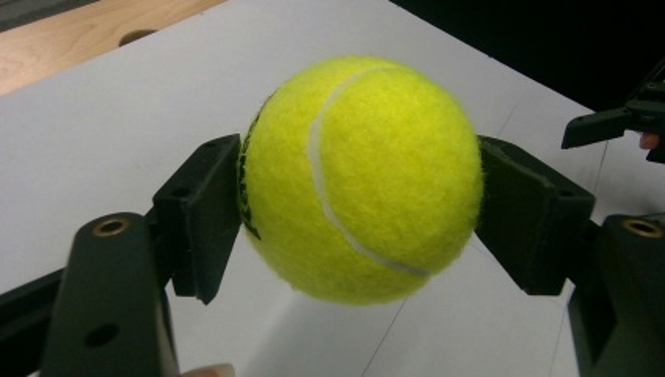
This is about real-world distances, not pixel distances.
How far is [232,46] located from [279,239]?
11.04 inches

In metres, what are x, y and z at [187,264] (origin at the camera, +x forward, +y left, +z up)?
(0.079, 0.034, -0.018)

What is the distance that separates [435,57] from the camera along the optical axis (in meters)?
0.372

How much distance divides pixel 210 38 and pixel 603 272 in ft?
1.106

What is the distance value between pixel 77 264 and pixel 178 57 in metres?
0.277

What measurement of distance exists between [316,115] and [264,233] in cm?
3.4

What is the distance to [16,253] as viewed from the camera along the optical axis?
0.593ft

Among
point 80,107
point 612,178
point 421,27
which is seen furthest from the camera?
point 421,27

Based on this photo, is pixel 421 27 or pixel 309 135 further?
pixel 421 27

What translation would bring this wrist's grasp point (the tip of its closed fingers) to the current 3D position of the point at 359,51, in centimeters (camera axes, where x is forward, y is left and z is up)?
(24.2, -2.4, 13.7)

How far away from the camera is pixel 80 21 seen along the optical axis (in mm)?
327

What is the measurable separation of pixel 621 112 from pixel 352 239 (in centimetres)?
26.6

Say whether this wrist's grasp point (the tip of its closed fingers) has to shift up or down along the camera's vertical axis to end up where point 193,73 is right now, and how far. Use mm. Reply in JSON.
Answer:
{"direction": "up", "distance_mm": 93}

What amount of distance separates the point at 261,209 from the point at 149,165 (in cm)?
17.4

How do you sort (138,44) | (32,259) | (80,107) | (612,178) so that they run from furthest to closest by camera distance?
(612,178)
(138,44)
(80,107)
(32,259)

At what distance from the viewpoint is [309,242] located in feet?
0.277

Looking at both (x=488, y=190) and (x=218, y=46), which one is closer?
(x=488, y=190)

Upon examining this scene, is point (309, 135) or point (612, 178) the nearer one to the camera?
point (309, 135)

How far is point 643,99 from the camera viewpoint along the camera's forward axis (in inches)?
9.70

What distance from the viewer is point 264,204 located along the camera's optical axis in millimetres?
87

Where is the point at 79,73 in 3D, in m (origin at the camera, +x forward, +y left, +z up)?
(0.262, 0.197, 0.090)

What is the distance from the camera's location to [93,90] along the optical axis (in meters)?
0.255

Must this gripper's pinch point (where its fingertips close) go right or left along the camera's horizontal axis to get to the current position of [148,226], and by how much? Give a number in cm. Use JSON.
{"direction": "left", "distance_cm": 4.5}

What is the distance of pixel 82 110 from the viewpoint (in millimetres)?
242

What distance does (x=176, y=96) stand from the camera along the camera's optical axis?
0.874ft

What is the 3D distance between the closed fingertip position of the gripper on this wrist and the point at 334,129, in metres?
0.030

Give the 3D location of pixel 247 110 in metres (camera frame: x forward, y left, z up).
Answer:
(0.272, 0.068, 0.062)
